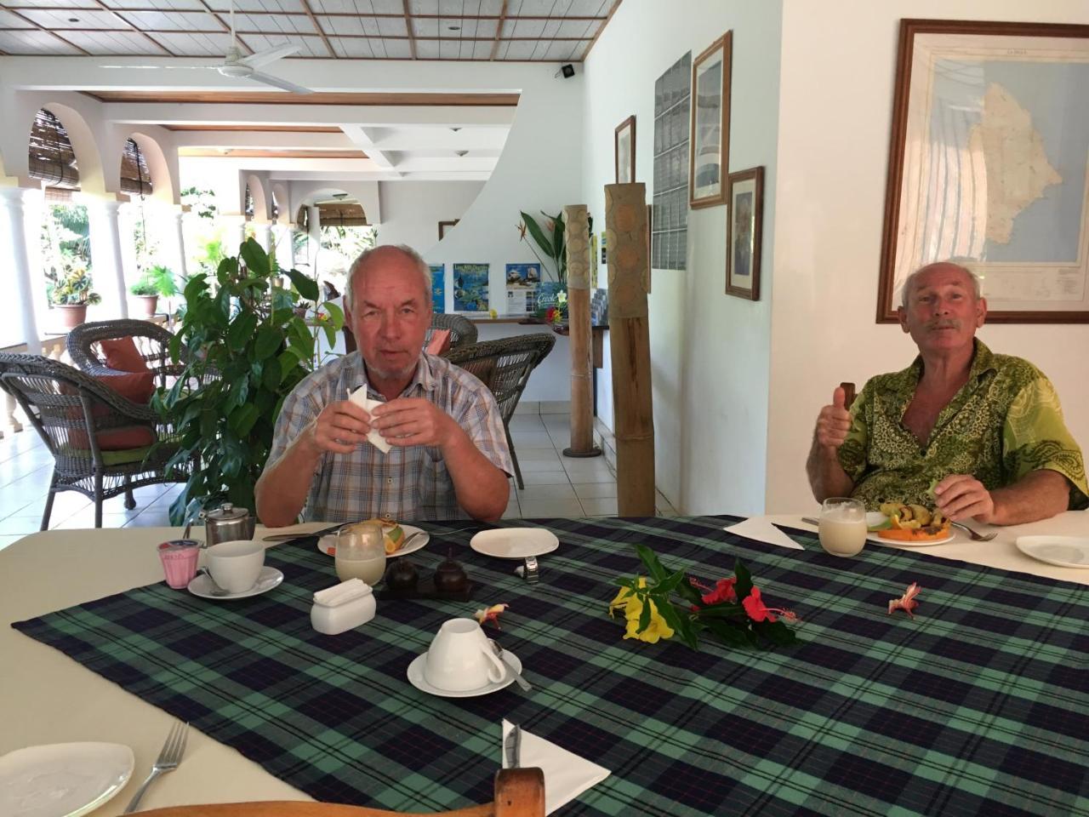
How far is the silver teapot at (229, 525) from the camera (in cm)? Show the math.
Edge pixels: (204, 525), (255, 525)
Physical span ≈ 9.4 cm
Apparent span = 255 − 204 = 51 px
Focal length ≈ 830 px
Depth = focal length × physical span / apparent span = 830 × 9.4 / 51 = 153.0 cm
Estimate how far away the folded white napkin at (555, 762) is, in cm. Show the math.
Edge pixels: (502, 721), (610, 774)
Physical span ≈ 13.4 cm
Apparent span = √((610 − 502)² + (774 − 721)²) = 120 px
Depth = focal length × physical span / apparent span = 830 × 13.4 / 120 = 92.7 cm
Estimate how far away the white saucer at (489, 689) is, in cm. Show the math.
Edge pixels: (406, 676), (521, 674)
Physical span ≈ 15.2 cm
Apparent span = √((521 − 406)² + (676 − 674)²) = 115 px
Depth = focal length × physical span / apparent span = 830 × 15.2 / 115 = 109.7 cm
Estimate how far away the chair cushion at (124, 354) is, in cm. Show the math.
Edge pixels: (100, 341), (148, 370)
Physical span ≈ 35.5 cm
Apparent span = √((148 − 100)² + (370 − 341)²) = 56 px
Depth = focal length × physical span / apparent span = 830 × 35.5 / 56 = 526.2 cm
